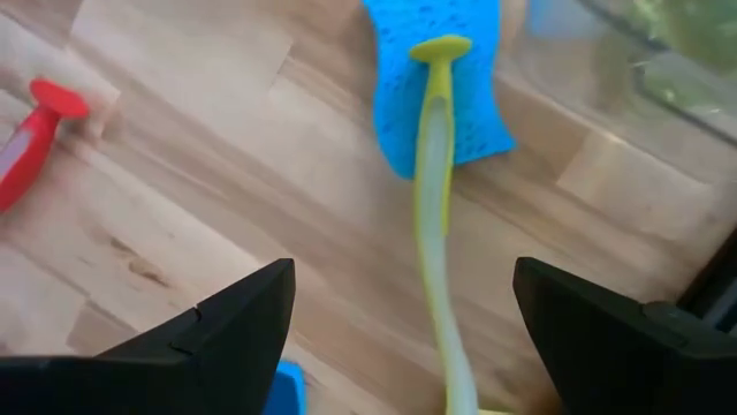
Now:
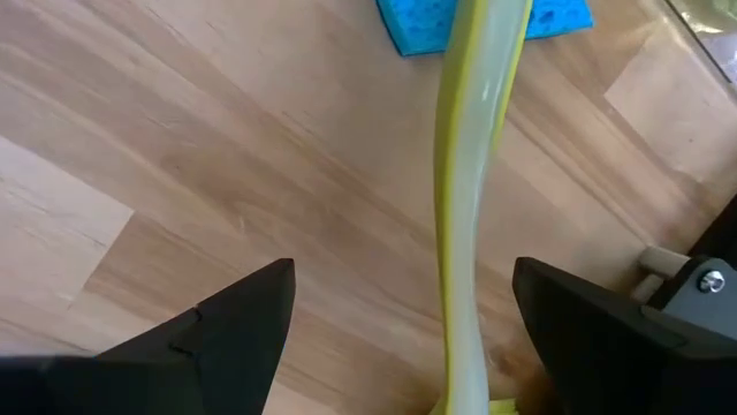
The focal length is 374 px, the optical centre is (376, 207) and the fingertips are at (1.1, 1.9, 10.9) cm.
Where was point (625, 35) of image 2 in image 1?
[565, 140]
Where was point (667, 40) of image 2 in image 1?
[603, 140]
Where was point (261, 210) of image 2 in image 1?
[333, 268]
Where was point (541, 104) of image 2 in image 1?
[507, 195]
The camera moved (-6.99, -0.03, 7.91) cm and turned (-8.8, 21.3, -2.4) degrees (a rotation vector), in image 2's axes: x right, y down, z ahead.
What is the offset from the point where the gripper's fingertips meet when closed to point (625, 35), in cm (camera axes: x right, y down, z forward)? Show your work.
Same point in image 1: (565, 140)
Lens distortion: small
With the camera's turn undone = (565, 140) rotated by (8.8, -21.3, 2.4) degrees = (419, 93)
Shift in x = 419 − 625 = -206 px
Pixels from centre = 419 − 376 = 43 px
Depth = (focal length × move right − pixels from centre × move ahead) ÷ shift = (374 × (-6.99) − 43 × 7.91) ÷ (-206) = (-2614.26 − 340.13) ÷ (-206) = -2954.39 ÷ (-206) = 14.3 cm
Right of the camera ≈ 9.7 cm
Down from the camera ≈ -6.7 cm
Offset = (right, down, depth) − fingertips = (9.7, -6.7, 14.3) − (1.1, 1.9, 10.9) = (8.6, -8.6, 3.4) cm
Between the fingers? no
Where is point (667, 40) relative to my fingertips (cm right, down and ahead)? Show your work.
Same point in image 1: (603, 140)
Lens distortion: small
With the camera's turn undone = (603, 140) rotated by (8.8, -21.3, 2.4) degrees = (449, 98)
Shift in x = 449 − 667 = -218 px
Pixels from centre = 449 − 376 = 73 px
Depth = (focal length × move right − pixels from centre × move ahead) ÷ shift = (374 × (-6.99) − 73 × 7.91) ÷ (-218) = (-2614.26 − 577.43) ÷ (-218) = -3191.69 ÷ (-218) = 14.6 cm
Right of the camera ≈ 11.5 cm
Down from the camera ≈ -6.6 cm
Offset = (right, down, depth) − fingertips = (11.5, -6.6, 14.6) − (1.1, 1.9, 10.9) = (10.4, -8.5, 3.7) cm
Between the fingers? no
